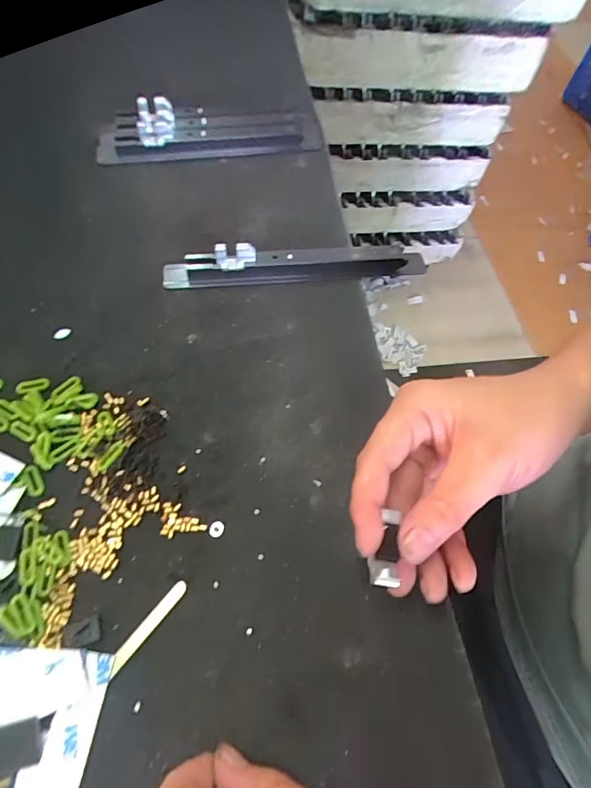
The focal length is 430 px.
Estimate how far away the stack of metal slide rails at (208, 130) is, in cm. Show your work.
Opposite edges: (98, 135), (317, 122)
Physical span ≈ 20.9 cm
Span in the image = sqrt((317 - 98)^2 + (135 - 122)^2) = 219 px
Depth = focal length * physical span / span in the image = 430 * 20.9 / 219 = 41.0 cm
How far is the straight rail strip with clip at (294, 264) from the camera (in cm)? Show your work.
Opposite edges: (163, 269), (419, 254)
Physical span ≈ 20.0 cm
Span in the image = sqrt((419 - 163)^2 + (269 - 254)^2) = 256 px
Depth = focal length * physical span / span in the image = 430 * 20.0 / 256 = 33.6 cm
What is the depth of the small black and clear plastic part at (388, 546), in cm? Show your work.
Opposite edges: (384, 508), (384, 588)
Physical span ≈ 4.1 cm
Span in the image = 588 - 508 = 80 px
Depth = focal length * physical span / span in the image = 430 * 4.1 / 80 = 22.0 cm
